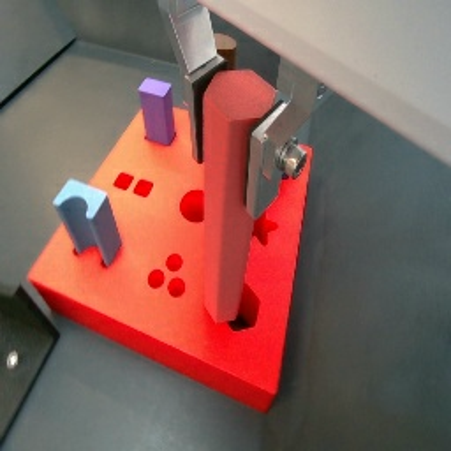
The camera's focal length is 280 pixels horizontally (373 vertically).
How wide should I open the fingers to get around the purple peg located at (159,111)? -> 3.3 cm.
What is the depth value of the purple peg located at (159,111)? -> 31.1 cm.
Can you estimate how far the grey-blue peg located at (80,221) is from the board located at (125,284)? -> 5.8 cm.
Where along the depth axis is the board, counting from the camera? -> 24.4 cm.
